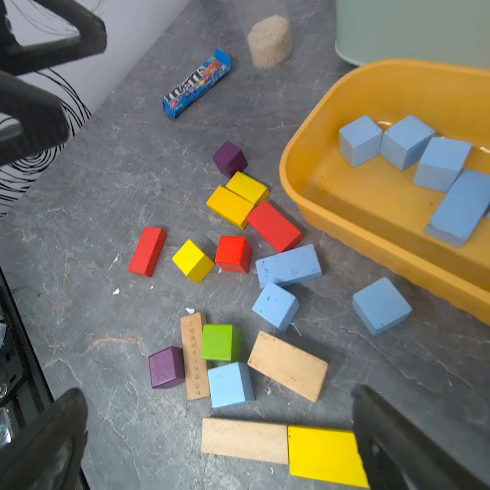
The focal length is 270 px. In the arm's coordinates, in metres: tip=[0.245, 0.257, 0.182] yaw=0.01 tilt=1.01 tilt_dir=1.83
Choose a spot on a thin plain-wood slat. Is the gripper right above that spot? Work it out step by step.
Thin plain-wood slat: at (195, 356)
Where the gripper would land: (294, 402)
Gap right in the picture ≈ -0.090 m
Gap up in the picture ≈ 0.037 m
Picture right, in the arm's axes = (cos(yaw), sin(yaw)) = (cos(0.01), sin(0.01)) = (1.000, 0.010)
Picture up, in the arm's axes = (-sin(yaw), cos(yaw)) = (-0.010, 1.000)
Move = gap right × picture right + gap up × picture up = -0.090 × (1.000, 0.010) + 0.037 × (-0.010, 1.000) = (-0.090, 0.036) m
Target = tip + move = (0.245, 0.257) + (-0.090, 0.036) = (0.155, 0.293) m
Distance to move = √((-0.090)² + 0.036²) = 0.097 m
Lined up (within 0.02 m)? 0.097 ≥ 0.02, so no
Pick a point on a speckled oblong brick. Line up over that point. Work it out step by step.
Speckled oblong brick: at (288, 265)
Where the gripper would land: (294, 402)
Gap right in the picture ≈ 0.010 m, after correcting for the viewing angle (in raw pixels, the point is left of the landing spot)
Gap up in the picture ≈ 0.112 m
Picture right, in the arm's axes = (cos(yaw), sin(yaw)) = (cos(0.01), sin(0.01)) = (1.000, 0.010)
Picture up, in the arm's axes = (-sin(yaw), cos(yaw)) = (-0.010, 1.000)
Move = gap right × picture right + gap up × picture up = 0.010 × (1.000, 0.010) + 0.112 × (-0.010, 1.000) = (0.009, 0.112) m
Target = tip + move = (0.245, 0.257) + (0.009, 0.112) = (0.254, 0.369) m
Distance to move = √(0.009² + 0.112²) = 0.112 m
Lined up before moving (within 0.02 m)? 0.112 ≥ 0.02, so no
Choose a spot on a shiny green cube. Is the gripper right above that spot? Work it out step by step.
Shiny green cube: at (220, 341)
Where the gripper would land: (294, 402)
Gap right in the picture ≈ -0.057 m
Gap up in the picture ≈ 0.046 m
Picture right, in the arm's axes = (cos(yaw), sin(yaw)) = (cos(0.01), sin(0.01)) = (1.000, 0.010)
Picture up, in the arm's axes = (-sin(yaw), cos(yaw)) = (-0.010, 1.000)
Move = gap right × picture right + gap up × picture up = -0.057 × (1.000, 0.010) + 0.046 × (-0.010, 1.000) = (-0.057, 0.045) m
Target = tip + move = (0.245, 0.257) + (-0.057, 0.045) = (0.188, 0.302) m
Distance to move = √((-0.057)² + 0.045²) = 0.073 m
Lined up (within 0.02 m)? 0.073 ≥ 0.02, so no
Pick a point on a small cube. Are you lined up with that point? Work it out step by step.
Small cube: at (275, 306)
Where the gripper would land: (294, 402)
Gap right in the picture ≈ -0.003 m
Gap up in the picture ≈ 0.071 m
Picture right, in the arm's axes = (cos(yaw), sin(yaw)) = (cos(0.01), sin(0.01)) = (1.000, 0.010)
Picture up, in the arm's axes = (-sin(yaw), cos(yaw)) = (-0.010, 1.000)
Move = gap right × picture right + gap up × picture up = -0.003 × (1.000, 0.010) + 0.071 × (-0.010, 1.000) = (-0.004, 0.071) m
Target = tip + move = (0.245, 0.257) + (-0.004, 0.071) = (0.241, 0.328) m
Distance to move = √((-0.004)² + 0.071²) = 0.071 m
Lined up (within 0.02 m)? 0.071 ≥ 0.02, so no
